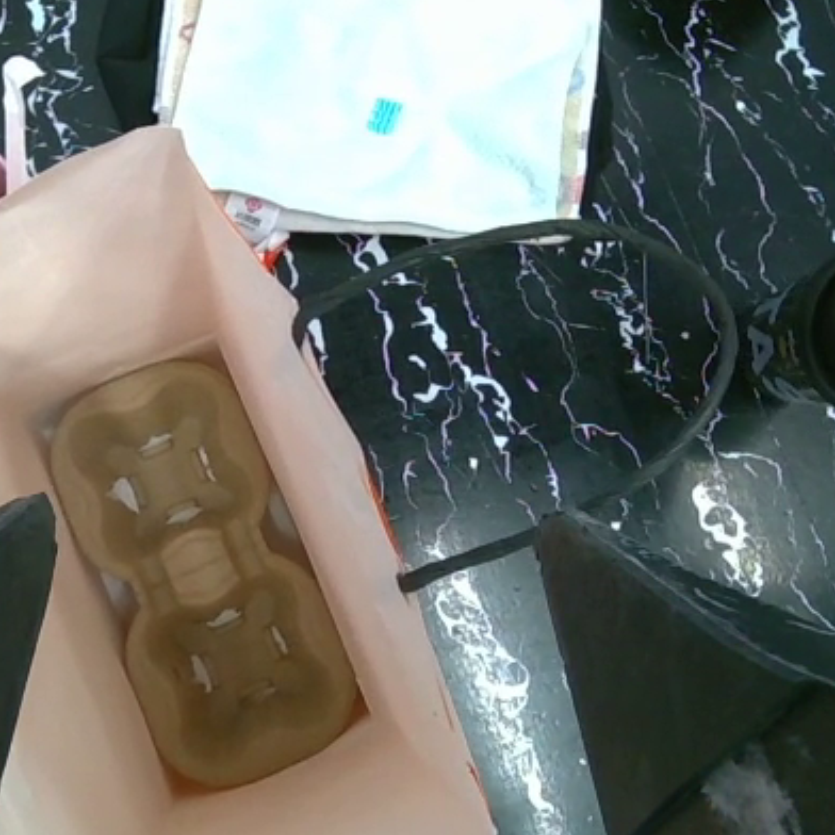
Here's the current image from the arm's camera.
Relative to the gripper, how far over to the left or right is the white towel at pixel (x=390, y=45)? right 4.6 centimetres
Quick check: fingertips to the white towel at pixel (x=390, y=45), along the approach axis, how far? 40.0 centimetres
